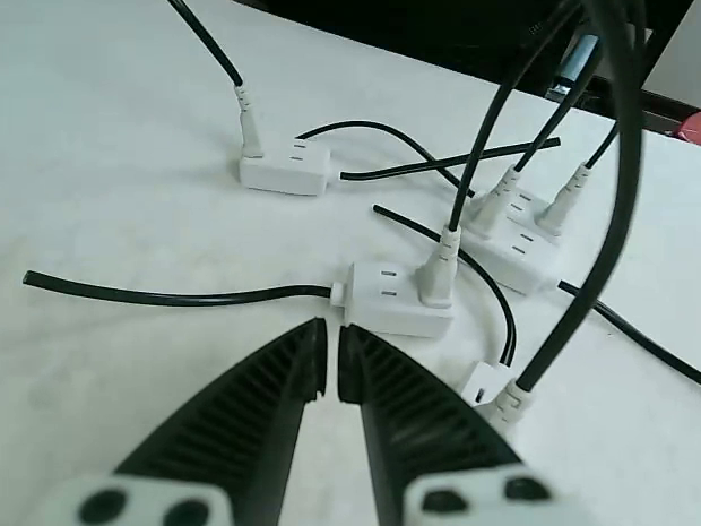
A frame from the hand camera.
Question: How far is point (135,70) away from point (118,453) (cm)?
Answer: approximately 27.6 cm

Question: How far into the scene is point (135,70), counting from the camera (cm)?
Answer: approximately 36.2 cm

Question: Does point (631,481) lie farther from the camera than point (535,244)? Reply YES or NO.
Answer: NO

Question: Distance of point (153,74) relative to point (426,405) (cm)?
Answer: approximately 34.5 cm

